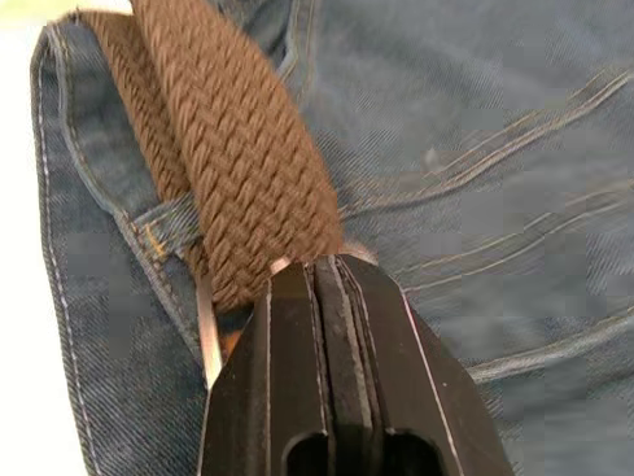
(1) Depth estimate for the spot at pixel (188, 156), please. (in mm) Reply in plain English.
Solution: The spot at pixel (188, 156) appears at a camera distance of 104 millimetres.
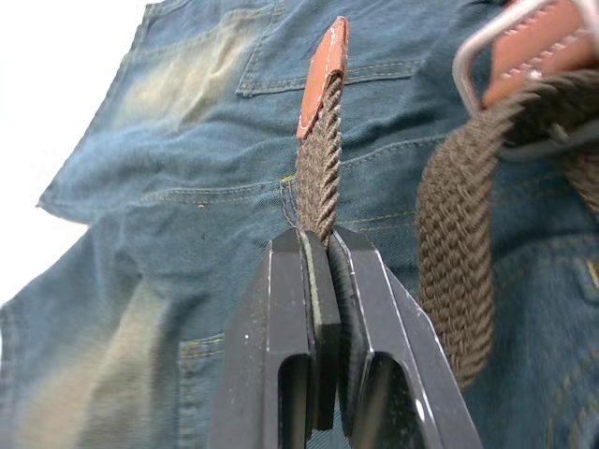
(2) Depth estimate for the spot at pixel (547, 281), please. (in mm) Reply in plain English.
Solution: The spot at pixel (547, 281) appears at a camera distance of 131 millimetres.
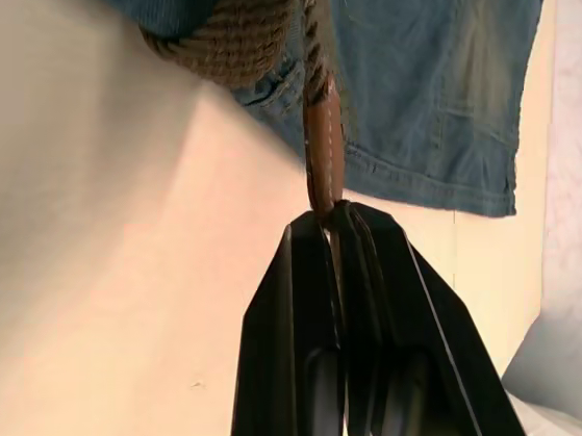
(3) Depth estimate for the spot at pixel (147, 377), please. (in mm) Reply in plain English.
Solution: The spot at pixel (147, 377) appears at a camera distance of 163 millimetres.
